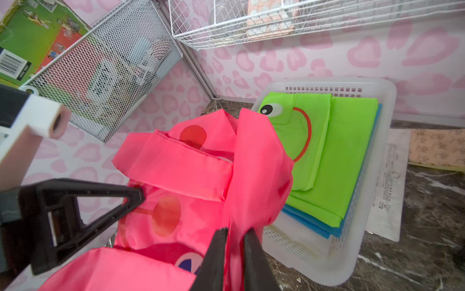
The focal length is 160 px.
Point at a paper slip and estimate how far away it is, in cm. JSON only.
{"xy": [385, 217], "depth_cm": 27.6}
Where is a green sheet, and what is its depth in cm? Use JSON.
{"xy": [323, 201], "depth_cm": 23.6}
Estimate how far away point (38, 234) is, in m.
0.111
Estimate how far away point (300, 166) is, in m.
0.274
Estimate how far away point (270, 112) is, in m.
0.370
